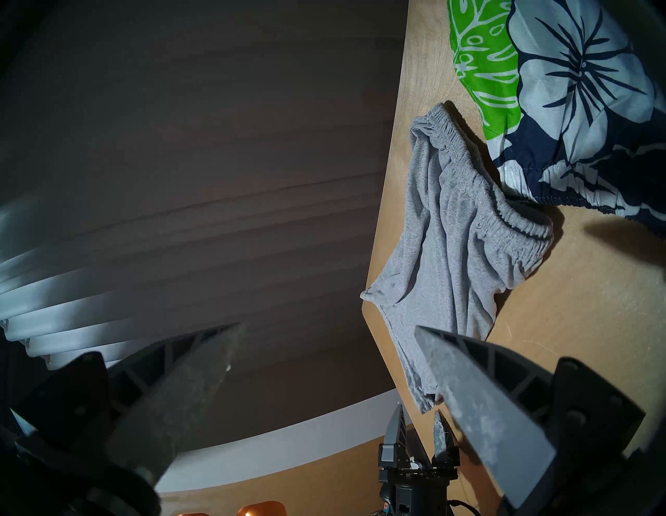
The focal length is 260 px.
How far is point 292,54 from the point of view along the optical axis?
2.127 ft

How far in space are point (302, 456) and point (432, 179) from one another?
4.701 ft

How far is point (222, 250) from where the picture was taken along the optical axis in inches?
41.96

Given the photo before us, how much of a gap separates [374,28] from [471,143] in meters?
0.717

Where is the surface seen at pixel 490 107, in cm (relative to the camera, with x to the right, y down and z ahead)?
(11.5, -10.6, 16.0)

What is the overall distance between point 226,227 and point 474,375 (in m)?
1.043

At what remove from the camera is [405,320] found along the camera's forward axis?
1.423 feet

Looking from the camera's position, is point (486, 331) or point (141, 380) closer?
point (141, 380)

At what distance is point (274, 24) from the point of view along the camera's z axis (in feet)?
1.876

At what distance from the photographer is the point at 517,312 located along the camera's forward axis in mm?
215

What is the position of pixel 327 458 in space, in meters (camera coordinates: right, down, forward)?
(-0.007, 1.025, 1.166)

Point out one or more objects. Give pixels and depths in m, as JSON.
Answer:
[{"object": "grey shorts", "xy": [450, 252], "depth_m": 0.225}]

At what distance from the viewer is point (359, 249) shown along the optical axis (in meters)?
1.336

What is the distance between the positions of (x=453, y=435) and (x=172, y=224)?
3.427ft

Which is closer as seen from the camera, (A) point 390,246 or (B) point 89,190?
(A) point 390,246

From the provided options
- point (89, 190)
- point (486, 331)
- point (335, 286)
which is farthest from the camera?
point (335, 286)

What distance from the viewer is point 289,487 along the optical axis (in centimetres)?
117.9

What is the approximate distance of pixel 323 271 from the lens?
54.21 inches
